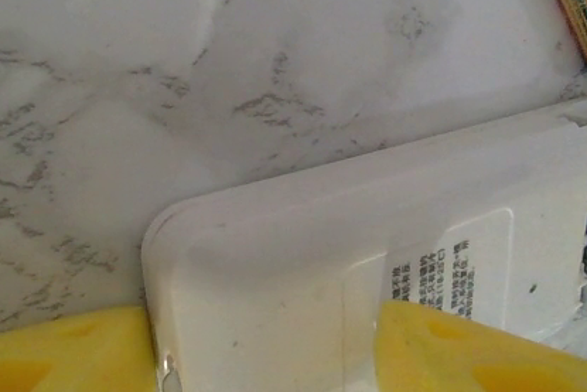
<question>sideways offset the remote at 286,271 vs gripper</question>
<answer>right by 4 millimetres</answer>
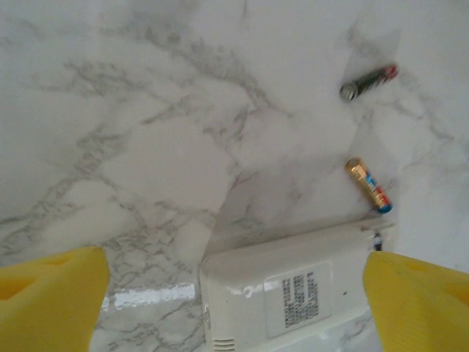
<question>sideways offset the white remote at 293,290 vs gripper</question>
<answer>right by 28 millimetres</answer>
